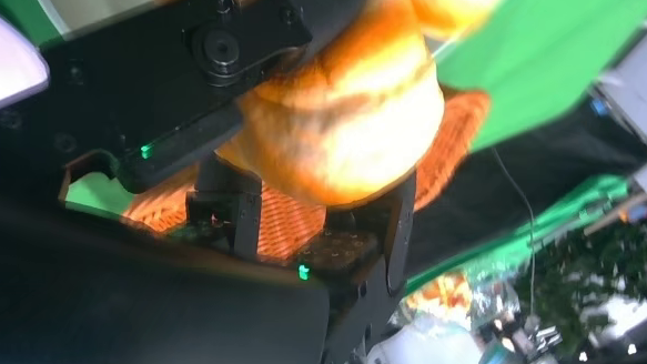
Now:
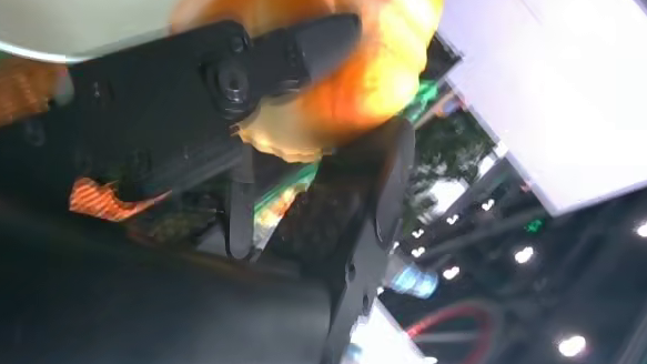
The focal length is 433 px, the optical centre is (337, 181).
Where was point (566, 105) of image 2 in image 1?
out of view
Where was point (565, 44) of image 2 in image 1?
out of view
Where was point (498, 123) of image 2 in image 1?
out of view
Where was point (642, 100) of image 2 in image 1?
out of view
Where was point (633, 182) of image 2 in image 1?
out of view
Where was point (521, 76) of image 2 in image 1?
out of view
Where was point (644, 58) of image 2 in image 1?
out of view
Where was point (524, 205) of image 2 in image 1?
out of view
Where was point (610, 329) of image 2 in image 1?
out of view
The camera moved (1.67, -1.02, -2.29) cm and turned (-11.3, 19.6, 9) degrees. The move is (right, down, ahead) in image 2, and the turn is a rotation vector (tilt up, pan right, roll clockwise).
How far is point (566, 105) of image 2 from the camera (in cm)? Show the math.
Match in image 1: out of view, so can't triangulate
Estimated depth: about 219.1 cm
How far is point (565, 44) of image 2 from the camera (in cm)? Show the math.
Match in image 1: out of view, so can't triangulate
Estimated depth: about 202.7 cm
